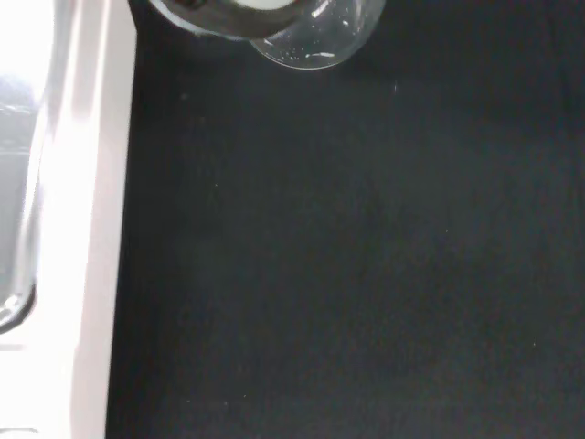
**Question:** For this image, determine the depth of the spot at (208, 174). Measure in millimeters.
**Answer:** 259 mm.

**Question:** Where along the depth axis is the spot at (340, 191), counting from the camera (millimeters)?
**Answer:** 264 mm.

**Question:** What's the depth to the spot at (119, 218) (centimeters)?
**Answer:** 23.2 cm.

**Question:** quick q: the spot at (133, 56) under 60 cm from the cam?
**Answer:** Yes.

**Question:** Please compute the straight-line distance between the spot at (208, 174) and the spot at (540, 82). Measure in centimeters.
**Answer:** 18.1 cm.

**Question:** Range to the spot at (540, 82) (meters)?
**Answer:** 0.298 m.

